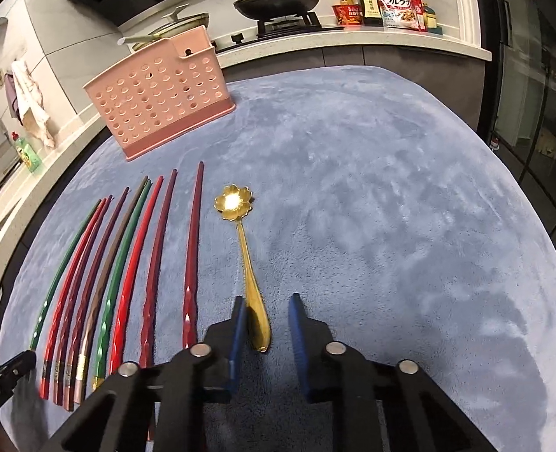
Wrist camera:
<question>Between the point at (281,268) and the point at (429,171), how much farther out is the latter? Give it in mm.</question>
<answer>27</answer>
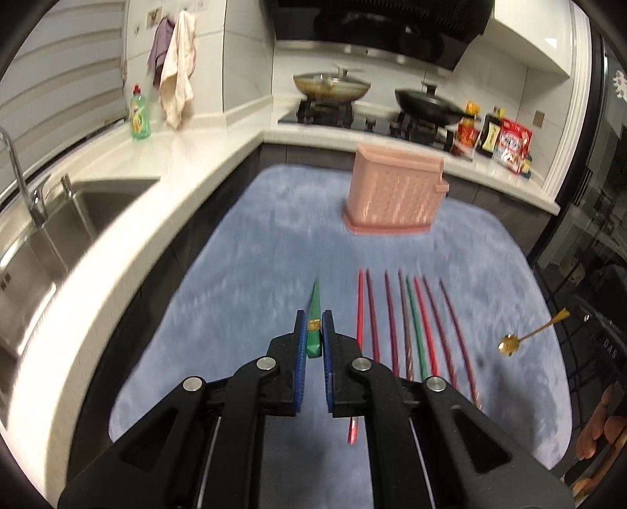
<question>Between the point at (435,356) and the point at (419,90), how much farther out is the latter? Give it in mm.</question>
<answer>698</answer>
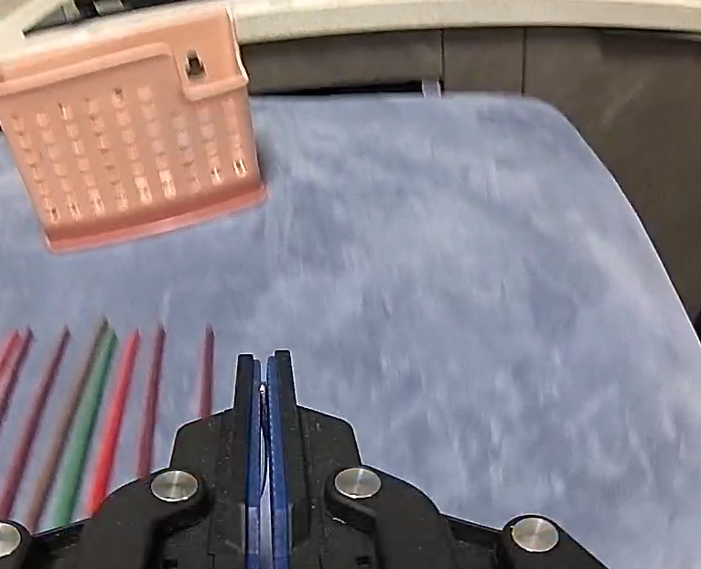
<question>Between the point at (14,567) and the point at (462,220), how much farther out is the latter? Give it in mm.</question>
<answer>357</answer>
